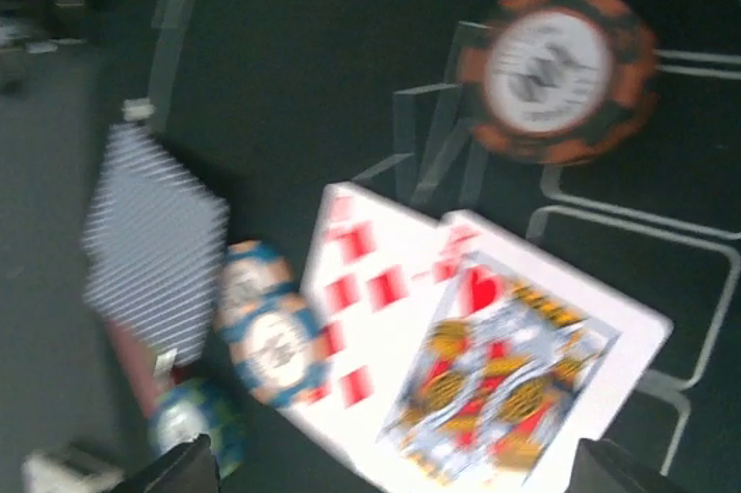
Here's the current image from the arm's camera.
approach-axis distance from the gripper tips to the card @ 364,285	0.083 meters
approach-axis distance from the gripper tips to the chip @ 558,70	0.058 meters
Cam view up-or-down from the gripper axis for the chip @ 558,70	up
